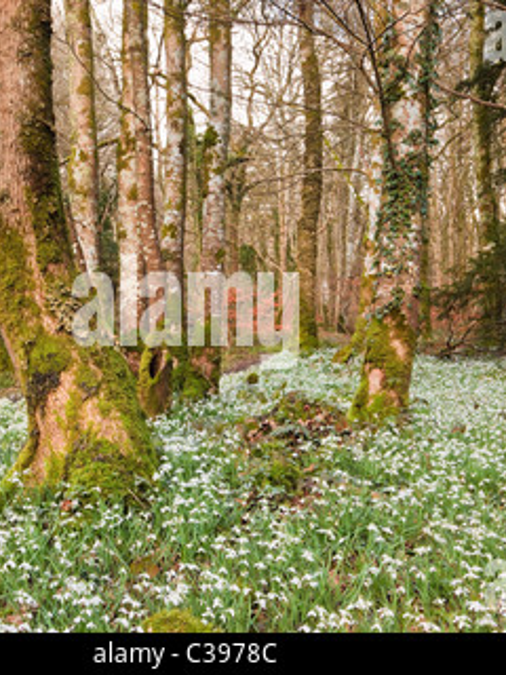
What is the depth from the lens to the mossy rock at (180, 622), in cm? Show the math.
Edges: (142, 627), (218, 629)
True span across the line of sight ≈ 34.8 cm
Span in pixels = √((218 − 142)² + (629 − 627)²) = 76 px
Focal length ≈ 560 px
Depth = focal length × true span ÷ span in pixels = 560 × 34.8 ÷ 76 = 256.4 cm
